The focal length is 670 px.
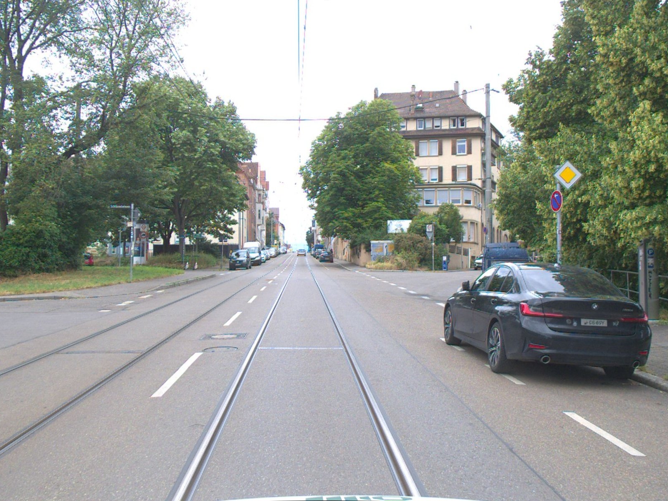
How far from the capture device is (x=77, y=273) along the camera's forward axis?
102 ft

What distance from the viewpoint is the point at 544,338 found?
319 inches

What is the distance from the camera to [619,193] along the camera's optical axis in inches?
550

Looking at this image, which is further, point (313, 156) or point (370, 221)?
point (313, 156)

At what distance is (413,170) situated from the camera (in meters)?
72.0

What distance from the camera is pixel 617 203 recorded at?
52.0 ft

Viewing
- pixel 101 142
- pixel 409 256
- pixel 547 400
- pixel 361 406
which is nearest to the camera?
pixel 361 406

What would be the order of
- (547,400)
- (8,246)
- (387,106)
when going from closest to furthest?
1. (547,400)
2. (8,246)
3. (387,106)

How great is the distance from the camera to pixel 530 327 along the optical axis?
26.7ft

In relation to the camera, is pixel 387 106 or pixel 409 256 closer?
pixel 409 256

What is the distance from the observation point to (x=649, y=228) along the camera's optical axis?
13047 millimetres

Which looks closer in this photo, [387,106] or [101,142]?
[101,142]

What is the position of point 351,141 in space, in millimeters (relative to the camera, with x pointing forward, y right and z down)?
(74307, 1925, -11427)

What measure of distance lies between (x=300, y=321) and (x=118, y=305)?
7.24 m

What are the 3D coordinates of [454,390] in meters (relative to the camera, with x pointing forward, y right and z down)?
(7.48, 1.34, 1.48)

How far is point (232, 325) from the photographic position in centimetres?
1348

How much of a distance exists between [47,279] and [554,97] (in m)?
21.7

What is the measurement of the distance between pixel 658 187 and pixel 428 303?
30.4 ft

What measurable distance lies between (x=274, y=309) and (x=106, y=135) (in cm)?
2037

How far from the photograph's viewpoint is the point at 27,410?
21.4ft

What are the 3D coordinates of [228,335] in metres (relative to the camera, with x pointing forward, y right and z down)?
(12.08, -1.88, 1.45)

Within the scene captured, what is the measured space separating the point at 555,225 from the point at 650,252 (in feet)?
15.9

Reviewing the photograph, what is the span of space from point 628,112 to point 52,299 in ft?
58.0
